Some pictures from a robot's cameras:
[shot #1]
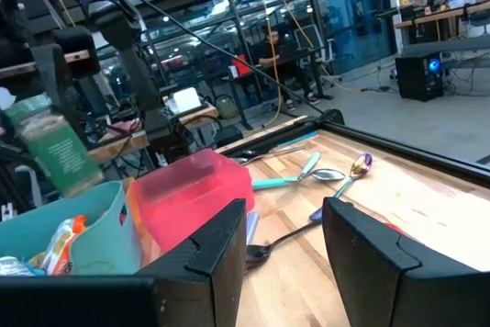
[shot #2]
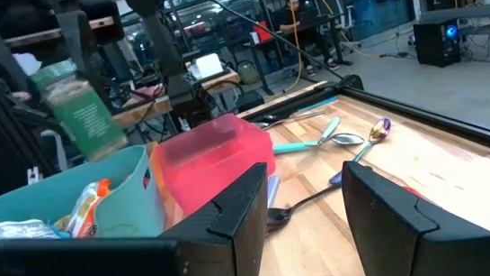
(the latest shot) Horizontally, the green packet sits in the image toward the left.
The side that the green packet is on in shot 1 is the left.
